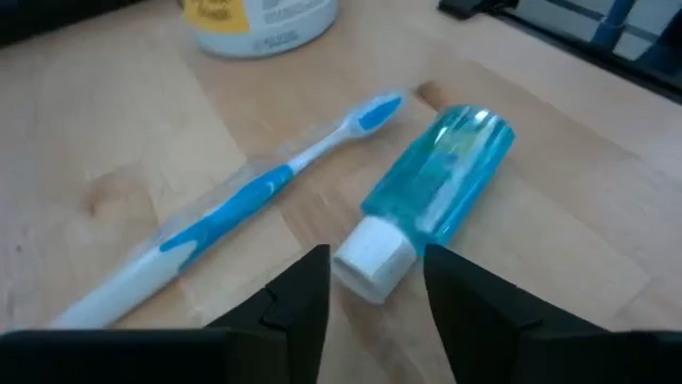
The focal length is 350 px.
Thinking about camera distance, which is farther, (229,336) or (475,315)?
(475,315)

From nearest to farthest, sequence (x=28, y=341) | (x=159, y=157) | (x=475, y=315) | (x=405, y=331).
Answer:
(x=28, y=341) → (x=475, y=315) → (x=405, y=331) → (x=159, y=157)

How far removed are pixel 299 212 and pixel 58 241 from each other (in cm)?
10.7

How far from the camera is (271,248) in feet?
0.450

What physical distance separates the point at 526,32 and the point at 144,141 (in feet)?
0.770

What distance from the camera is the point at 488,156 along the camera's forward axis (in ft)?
0.420

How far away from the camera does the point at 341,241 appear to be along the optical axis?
0.446 feet

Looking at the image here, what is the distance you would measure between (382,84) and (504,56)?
76 millimetres

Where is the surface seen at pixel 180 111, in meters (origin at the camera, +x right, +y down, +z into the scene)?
(-0.094, -0.048, 0.198)

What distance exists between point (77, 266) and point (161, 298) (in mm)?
44

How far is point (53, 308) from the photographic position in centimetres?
13.0

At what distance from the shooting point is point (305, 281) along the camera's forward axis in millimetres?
78

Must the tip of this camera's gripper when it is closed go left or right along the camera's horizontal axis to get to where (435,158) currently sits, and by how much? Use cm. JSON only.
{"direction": "right", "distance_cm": 2.4}

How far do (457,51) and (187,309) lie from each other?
0.651ft

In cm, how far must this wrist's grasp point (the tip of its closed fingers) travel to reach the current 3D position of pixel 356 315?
2.4

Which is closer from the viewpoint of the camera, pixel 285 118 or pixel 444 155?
pixel 444 155

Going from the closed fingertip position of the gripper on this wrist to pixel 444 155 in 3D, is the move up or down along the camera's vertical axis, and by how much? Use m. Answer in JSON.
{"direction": "up", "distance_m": 0.034}

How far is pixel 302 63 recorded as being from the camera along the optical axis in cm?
21.5

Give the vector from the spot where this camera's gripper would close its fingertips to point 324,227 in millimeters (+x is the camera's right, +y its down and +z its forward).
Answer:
(-18, -6, 31)

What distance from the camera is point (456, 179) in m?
0.121

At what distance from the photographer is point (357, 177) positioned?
0.155m

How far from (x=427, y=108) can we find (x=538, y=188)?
0.221 ft

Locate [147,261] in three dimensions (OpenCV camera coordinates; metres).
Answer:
(-0.072, 0.024, 0.126)

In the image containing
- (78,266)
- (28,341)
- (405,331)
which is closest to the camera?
(28,341)

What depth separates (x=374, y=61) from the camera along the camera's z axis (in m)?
0.210

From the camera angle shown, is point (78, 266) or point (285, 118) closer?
point (78, 266)

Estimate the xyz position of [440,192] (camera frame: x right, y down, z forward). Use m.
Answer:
(0.033, -0.001, 0.119)
